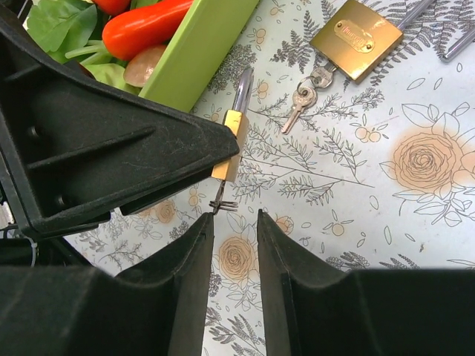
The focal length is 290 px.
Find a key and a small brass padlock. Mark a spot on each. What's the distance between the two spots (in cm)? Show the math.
Key: pixel (322, 74), depth ≈ 24.2 cm
Small brass padlock: pixel (357, 38), depth ≈ 22.2 cm
Offset across the image ≈ 2.9 cm
Depth offset = 24.2 − 22.2 = 2.0 cm
Straight-line distance = √(offset across the image² + depth offset²) = √(2.9² + 2.0²) = 3.5 cm
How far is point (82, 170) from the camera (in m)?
0.12
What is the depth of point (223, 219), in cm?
28.4
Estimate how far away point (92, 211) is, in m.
0.11
